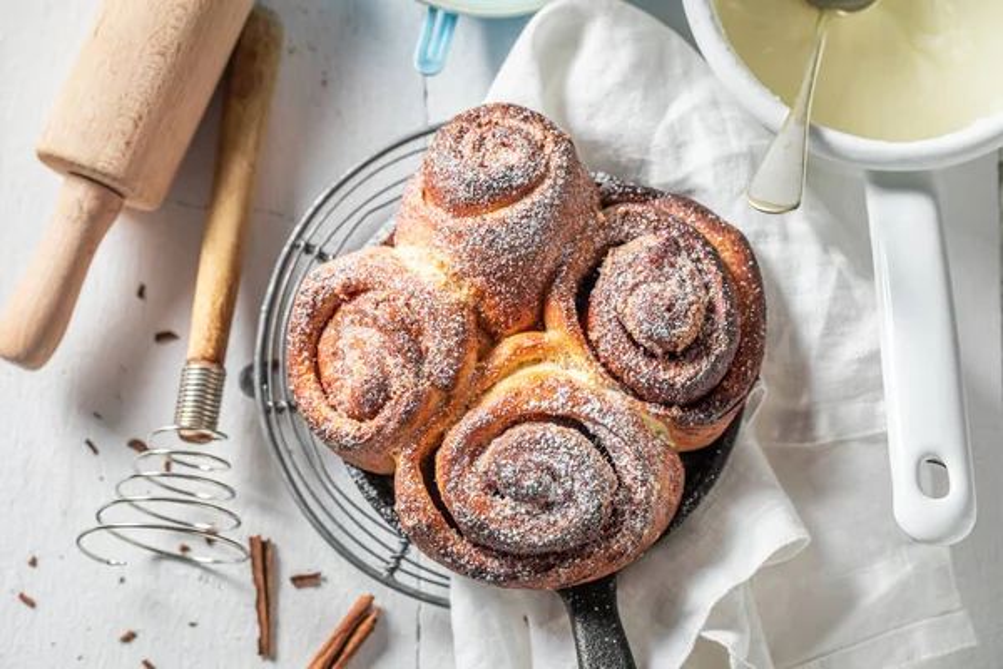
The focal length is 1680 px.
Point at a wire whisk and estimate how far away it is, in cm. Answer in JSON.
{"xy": [168, 464], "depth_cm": 72.5}
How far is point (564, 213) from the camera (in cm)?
63.5
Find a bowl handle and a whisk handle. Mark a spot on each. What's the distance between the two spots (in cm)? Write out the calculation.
Bowl handle: at (920, 357), depth ≈ 62.5 cm
Whisk handle: at (234, 184), depth ≈ 70.8 cm
Gap across the image ≈ 27.7 cm
Depth gap = 70.8 - 62.5 = 8.3 cm
Total distance = √(gap across the image² + depth gap²) = √(27.7² + 8.3²) = 28.9 cm
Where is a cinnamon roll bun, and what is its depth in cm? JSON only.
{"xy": [540, 485], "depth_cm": 62.0}
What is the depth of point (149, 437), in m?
0.724
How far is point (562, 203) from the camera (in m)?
0.634
